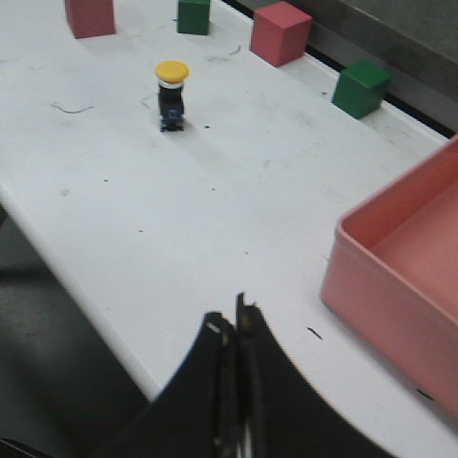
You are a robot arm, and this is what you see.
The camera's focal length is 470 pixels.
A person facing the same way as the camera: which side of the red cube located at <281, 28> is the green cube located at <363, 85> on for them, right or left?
right
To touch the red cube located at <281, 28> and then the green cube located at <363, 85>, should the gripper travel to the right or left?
right
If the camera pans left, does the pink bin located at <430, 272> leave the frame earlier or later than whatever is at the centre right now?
earlier
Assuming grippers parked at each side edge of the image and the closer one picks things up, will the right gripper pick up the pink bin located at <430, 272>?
yes
